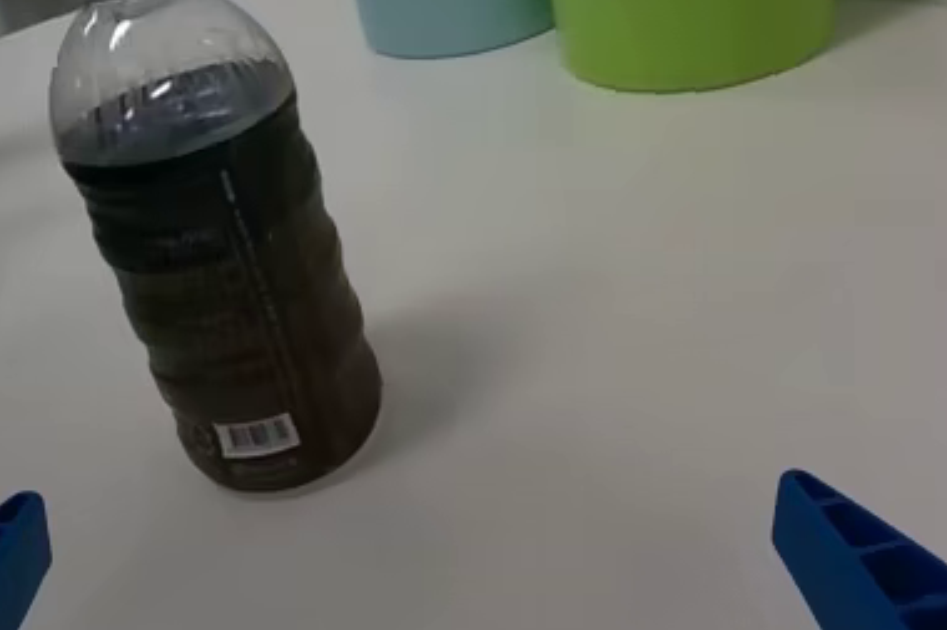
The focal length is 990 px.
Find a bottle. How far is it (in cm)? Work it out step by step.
Position in the image: (190, 153)
Edge pixels: (90, 216), (310, 150)
Size in the image = √((310 - 90)² + (216 - 150)²) = 230 px
True size ≈ 6.2 cm
Distance = focal length · true size / size in the image = 990 · 6.2 / 230 = 26.7 cm
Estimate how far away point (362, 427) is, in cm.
31.4
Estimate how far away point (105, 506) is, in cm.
32.0
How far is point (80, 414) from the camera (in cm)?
36.7
